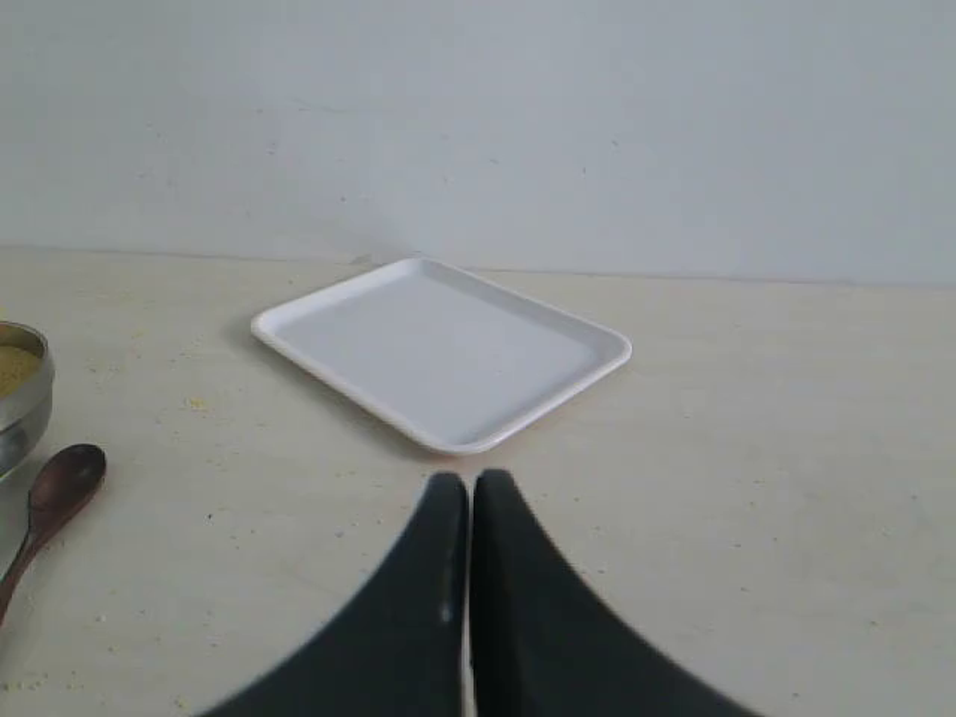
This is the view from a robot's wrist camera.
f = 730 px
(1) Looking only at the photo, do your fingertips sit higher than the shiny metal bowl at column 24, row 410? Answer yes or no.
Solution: no
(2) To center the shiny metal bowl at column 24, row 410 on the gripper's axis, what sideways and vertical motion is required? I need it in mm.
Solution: left: 252 mm, down: 120 mm
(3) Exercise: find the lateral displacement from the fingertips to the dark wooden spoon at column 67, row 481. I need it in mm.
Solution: left: 227 mm
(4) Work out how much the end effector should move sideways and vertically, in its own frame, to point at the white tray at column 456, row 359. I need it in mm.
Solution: left: 9 mm, down: 145 mm
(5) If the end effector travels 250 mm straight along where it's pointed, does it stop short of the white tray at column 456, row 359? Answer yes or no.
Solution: yes
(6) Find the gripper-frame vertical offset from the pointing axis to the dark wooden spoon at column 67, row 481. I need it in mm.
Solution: down: 158 mm
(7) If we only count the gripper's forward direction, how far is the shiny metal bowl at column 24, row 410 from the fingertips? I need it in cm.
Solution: approximately 28.0 cm
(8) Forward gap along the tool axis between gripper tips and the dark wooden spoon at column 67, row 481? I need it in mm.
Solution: approximately 265 mm
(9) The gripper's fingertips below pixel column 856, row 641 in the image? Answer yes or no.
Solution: no
